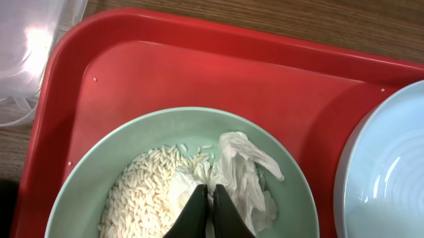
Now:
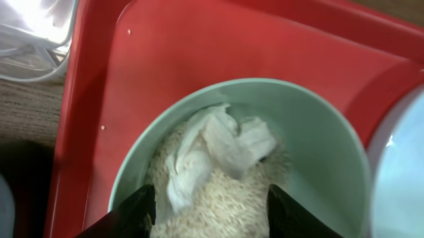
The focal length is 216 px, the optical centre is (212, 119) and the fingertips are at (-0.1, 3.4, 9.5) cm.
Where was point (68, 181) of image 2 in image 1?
[31, 214]
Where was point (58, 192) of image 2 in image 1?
[19, 227]
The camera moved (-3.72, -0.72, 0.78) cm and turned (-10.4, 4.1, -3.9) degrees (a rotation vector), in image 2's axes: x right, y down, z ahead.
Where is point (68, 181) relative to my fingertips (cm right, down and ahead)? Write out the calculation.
Same point in image 1: (31, 214)
Lens distortion: small
With the camera's turn undone = (31, 214) rotated by (10.4, -4.1, 3.9) degrees = (10, 162)
Shift in x = 10 - 68 = -58 px
Pixels from centre = 10 - 212 = -202 px
Depth = (focal length · move right - pixels from centre · move ahead) / shift = (216 · (-3.72) - (-202) · 0.78) / (-58) = (-803.52 - (-157.56)) / (-58) = -645.96 / (-58) = 11.1 cm
Right of the camera = (x - centre x) · depth / focal length = (68 - 212) · 11.1 / 216 = -7.4 cm
Down from the camera = (y - centre y) · depth / focal length = (181 - 119) · 11.1 / 216 = 3.2 cm
Offset = (right, down, depth) - fingertips = (-7.4, 3.2, 11.1) - (-0.1, 3.4, 9.5) = (-7.3, -0.2, 1.6) cm
Between the fingers? no
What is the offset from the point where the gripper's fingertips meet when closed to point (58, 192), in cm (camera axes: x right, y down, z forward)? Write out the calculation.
Same point in image 1: (19, 227)
Lens distortion: small
With the camera's turn undone = (19, 227) rotated by (10.4, -4.1, 3.9) degrees = (-2, 174)
Shift in x = -2 - 58 = -60 px
Pixels from centre = -2 - 212 = -214 px
Depth = (focal length · move right - pixels from centre · move ahead) / shift = (216 · (-3.72) - (-214) · 0.78) / (-60) = (-803.52 - (-166.92)) / (-60) = -636.6 / (-60) = 10.6 cm
Right of the camera = (x - centre x) · depth / focal length = (58 - 212) · 10.6 / 216 = -7.6 cm
Down from the camera = (y - centre y) · depth / focal length = (192 - 119) · 10.6 / 216 = 3.6 cm
Offset = (right, down, depth) - fingertips = (-7.6, 3.6, 10.6) - (-0.1, 3.4, 9.5) = (-7.5, 0.2, 1.1) cm
Between the fingers? no
